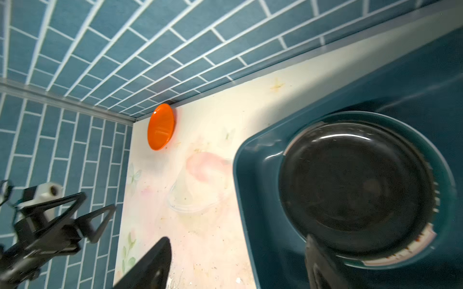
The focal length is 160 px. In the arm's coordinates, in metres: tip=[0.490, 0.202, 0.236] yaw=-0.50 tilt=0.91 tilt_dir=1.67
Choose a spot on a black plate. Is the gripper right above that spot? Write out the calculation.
Black plate: at (355, 185)
Going straight down, the gripper lands at: (304, 214)
Gap right in the image ≈ 0.065 m
Gap up in the image ≈ 0.035 m
Image right, in the arm's axes = (cos(yaw), sin(yaw)) = (cos(-0.50), sin(-0.50)) = (0.878, -0.479)
Image up, in the arm's axes = (-sin(yaw), cos(yaw)) = (0.479, 0.878)
Move = gap right * image right + gap up * image up = 0.065 * (0.878, -0.479) + 0.035 * (0.479, 0.878) = (0.074, 0.000) m
Goal = tip + move = (0.490, 0.202) + (0.074, 0.000) = (0.564, 0.202) m
Distance to move = sqrt(0.074^2 + 0.000^2) = 0.074 m
Lined up (within 0.02 m)? 0.074 >= 0.02, so no
